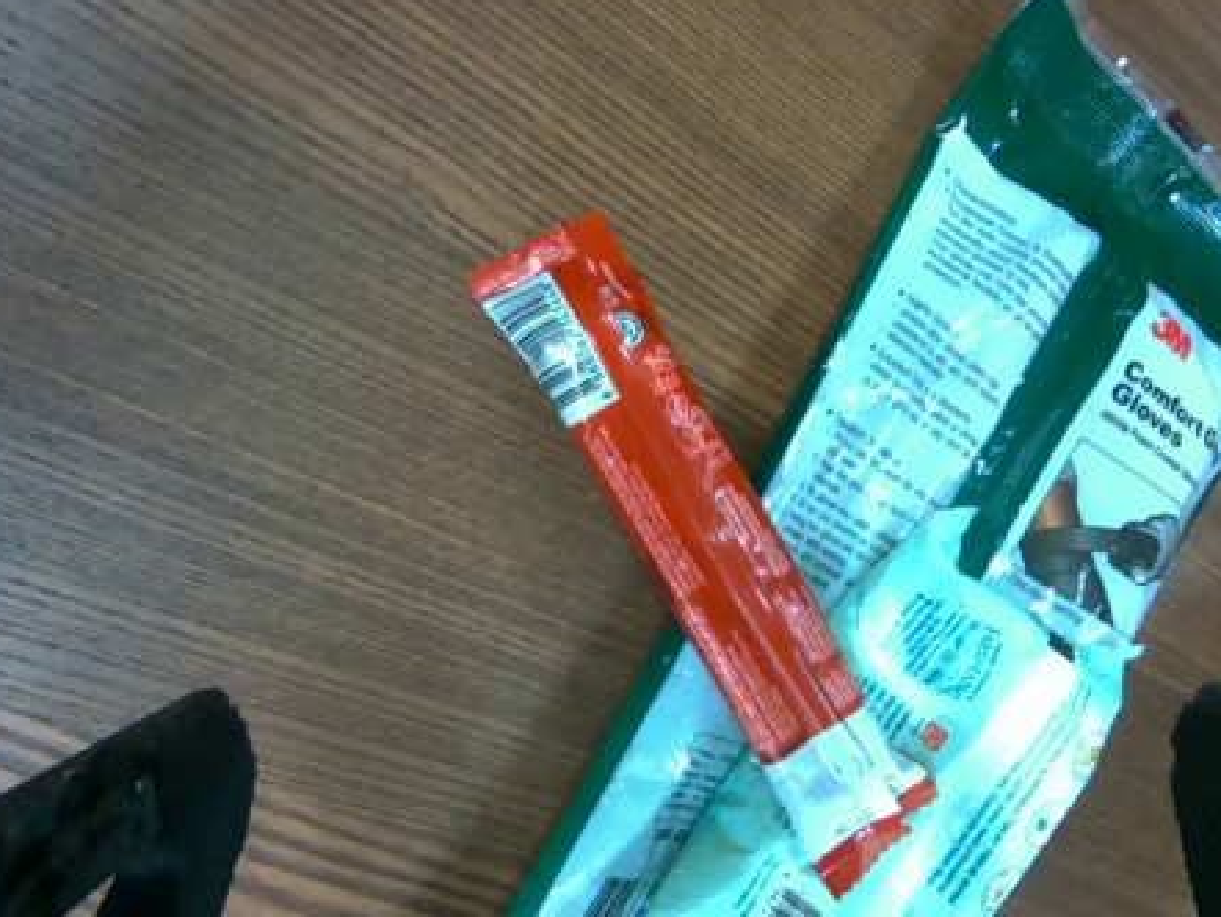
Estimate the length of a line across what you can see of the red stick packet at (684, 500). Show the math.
Actual size ~ 15.1 cm
Endpoints: (531, 243), (889, 843)
Apparent size = sqrt((889 - 531)**2 + (843 - 243)**2) = 699 px
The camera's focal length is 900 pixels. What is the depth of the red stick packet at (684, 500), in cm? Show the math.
Depth = focal length * actual size / apparent size = 900 * 15.1 / 699 = 19.4 cm
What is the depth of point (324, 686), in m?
0.189
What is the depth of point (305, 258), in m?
0.179
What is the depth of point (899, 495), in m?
0.220
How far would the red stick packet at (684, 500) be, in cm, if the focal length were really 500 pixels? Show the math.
Depth = focal length * actual size / apparent size = 500 * 15.1 / 699 = 10.8 cm
